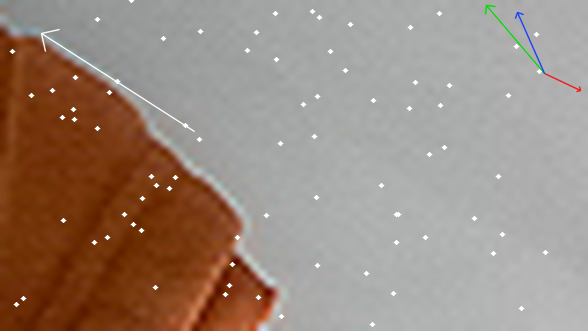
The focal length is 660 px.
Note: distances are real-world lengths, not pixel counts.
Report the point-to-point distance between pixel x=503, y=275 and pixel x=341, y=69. 101 mm
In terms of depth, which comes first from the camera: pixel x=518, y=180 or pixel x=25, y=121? pixel x=25, y=121
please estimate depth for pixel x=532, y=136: 249 mm
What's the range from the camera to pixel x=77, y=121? 154 mm
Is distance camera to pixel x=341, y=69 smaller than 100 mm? no
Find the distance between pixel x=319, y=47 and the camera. 260 mm
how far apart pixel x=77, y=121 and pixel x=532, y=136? 170 mm
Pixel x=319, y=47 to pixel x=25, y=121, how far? 133 mm
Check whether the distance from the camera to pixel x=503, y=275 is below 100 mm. no
